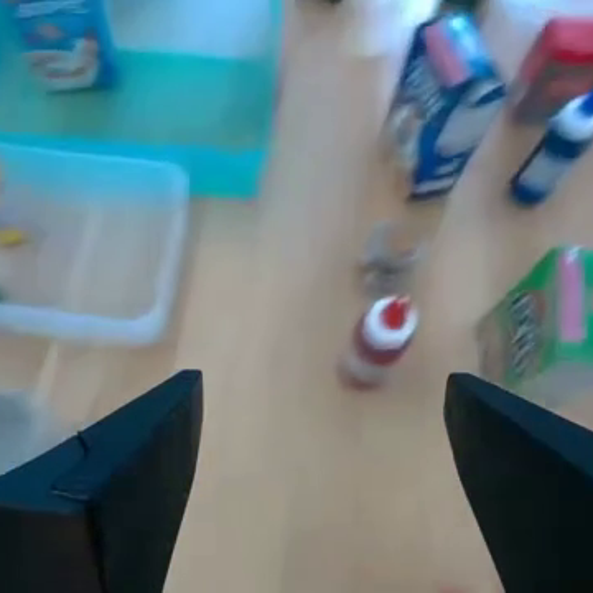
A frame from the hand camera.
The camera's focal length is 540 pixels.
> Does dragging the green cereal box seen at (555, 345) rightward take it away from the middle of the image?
Yes
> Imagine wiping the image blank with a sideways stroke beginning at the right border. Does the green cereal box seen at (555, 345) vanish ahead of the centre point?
Yes
